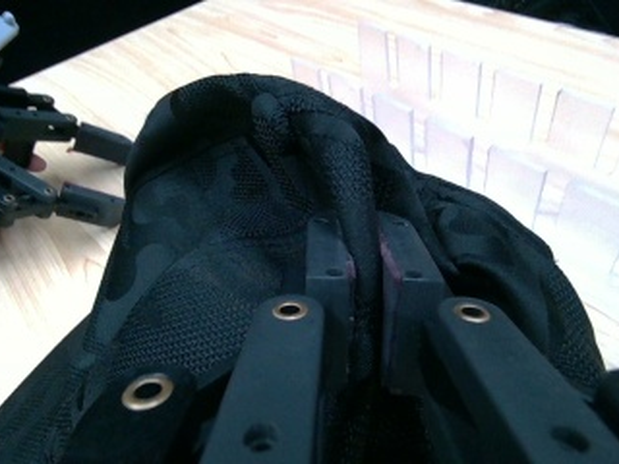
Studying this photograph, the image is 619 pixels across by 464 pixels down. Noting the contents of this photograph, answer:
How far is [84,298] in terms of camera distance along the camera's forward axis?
0.866ft

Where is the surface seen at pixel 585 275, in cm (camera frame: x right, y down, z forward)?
(14.3, 2.3, 21.3)

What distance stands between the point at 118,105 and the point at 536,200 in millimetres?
382

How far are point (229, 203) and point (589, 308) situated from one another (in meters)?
0.20

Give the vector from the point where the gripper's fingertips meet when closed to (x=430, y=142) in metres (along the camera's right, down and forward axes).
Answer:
(0.059, -0.060, 0.134)

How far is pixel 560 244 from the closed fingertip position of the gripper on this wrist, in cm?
15.9

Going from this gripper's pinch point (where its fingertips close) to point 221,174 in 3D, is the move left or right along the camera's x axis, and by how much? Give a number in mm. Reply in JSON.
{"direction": "left", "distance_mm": 38}

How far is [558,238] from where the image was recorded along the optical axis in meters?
0.22

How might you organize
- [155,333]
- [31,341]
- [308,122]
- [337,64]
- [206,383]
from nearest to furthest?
[206,383], [155,333], [308,122], [31,341], [337,64]

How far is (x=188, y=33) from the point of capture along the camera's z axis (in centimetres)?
50.4

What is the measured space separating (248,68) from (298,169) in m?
0.36

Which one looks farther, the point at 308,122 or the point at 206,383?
the point at 308,122

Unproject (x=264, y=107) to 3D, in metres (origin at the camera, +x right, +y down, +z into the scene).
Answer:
(-0.012, -0.033, 0.110)

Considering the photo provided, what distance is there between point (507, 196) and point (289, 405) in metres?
0.21

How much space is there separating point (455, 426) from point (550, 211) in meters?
0.18

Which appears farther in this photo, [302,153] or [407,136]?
[407,136]

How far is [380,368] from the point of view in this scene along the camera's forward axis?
0.09 m

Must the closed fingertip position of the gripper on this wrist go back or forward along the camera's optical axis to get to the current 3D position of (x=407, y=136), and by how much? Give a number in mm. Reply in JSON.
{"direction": "forward", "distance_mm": 147}

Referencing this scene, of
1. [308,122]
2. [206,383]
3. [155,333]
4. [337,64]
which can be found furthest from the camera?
[337,64]

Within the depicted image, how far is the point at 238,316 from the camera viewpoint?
0.08 meters

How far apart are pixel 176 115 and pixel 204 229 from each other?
0.112 ft

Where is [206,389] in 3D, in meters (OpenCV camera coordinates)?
(-0.015, 0.023, 0.061)

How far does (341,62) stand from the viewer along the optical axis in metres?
0.41

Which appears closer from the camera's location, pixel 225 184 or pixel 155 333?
pixel 155 333

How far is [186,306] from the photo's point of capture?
8.6cm

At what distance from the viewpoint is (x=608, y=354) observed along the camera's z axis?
0.645 feet

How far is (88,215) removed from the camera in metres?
0.28
